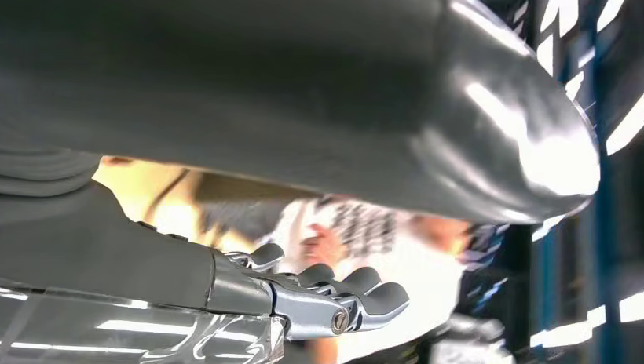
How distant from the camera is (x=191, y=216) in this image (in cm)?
47.2

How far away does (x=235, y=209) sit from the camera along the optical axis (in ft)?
1.80

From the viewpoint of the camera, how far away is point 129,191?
1.252 feet

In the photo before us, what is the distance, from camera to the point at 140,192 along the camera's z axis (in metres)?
0.39

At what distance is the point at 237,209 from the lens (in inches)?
21.77

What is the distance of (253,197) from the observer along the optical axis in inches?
15.10

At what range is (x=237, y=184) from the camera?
411 mm
